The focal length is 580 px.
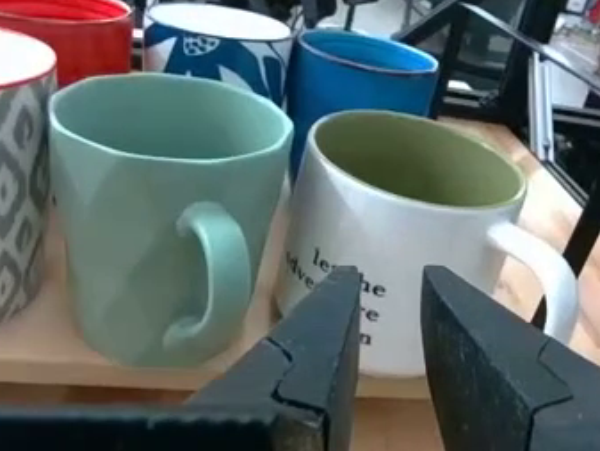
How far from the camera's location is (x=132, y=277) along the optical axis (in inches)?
8.25

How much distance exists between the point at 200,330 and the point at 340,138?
0.400 feet

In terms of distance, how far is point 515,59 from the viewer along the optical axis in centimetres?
73.7

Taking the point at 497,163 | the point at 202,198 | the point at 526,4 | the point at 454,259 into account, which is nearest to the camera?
the point at 202,198

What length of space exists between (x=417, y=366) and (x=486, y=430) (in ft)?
0.575

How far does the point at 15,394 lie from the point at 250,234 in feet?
0.485

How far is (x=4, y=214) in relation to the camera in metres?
0.219

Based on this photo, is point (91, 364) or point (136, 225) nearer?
point (136, 225)

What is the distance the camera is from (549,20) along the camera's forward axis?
69.6cm

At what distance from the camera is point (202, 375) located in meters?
0.244

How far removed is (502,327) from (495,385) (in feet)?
0.039

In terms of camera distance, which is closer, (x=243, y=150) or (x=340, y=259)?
(x=340, y=259)

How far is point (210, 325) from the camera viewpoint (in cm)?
19.0

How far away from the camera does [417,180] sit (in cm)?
29.0

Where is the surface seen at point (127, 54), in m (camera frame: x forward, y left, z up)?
(0.315, 0.093, 0.093)

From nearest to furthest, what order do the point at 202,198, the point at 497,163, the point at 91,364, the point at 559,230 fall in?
the point at 202,198, the point at 91,364, the point at 497,163, the point at 559,230

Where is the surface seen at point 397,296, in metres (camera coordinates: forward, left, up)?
(0.223, -0.038, -0.027)

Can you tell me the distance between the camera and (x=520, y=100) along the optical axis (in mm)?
753

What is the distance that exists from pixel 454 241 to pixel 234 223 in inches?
3.22

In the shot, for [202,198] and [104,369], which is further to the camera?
[104,369]

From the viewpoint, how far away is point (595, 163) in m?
0.790

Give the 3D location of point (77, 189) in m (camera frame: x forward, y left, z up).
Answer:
(0.196, 0.073, 0.012)

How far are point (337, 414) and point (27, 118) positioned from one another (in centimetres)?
18.6
